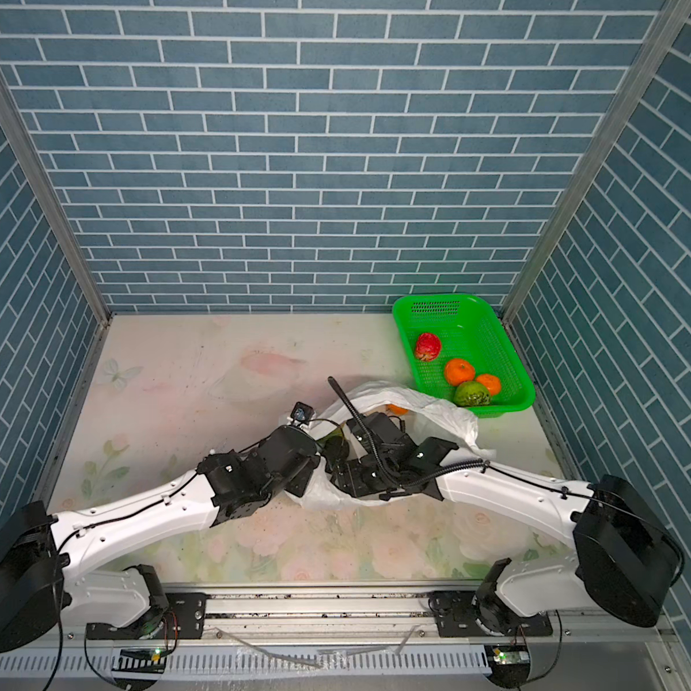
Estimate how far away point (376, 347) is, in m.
1.191
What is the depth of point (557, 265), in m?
1.072
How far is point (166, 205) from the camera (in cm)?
100.7
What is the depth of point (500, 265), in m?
1.155
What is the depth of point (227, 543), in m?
0.840
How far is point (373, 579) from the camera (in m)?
0.802
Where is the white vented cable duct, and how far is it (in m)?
(330, 663), 0.713 m
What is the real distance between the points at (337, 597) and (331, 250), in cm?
79.4
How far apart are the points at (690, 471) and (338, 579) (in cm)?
62.6
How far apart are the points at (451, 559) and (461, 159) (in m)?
0.833
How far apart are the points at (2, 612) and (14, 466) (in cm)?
54.8
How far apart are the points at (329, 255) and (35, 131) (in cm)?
71.0
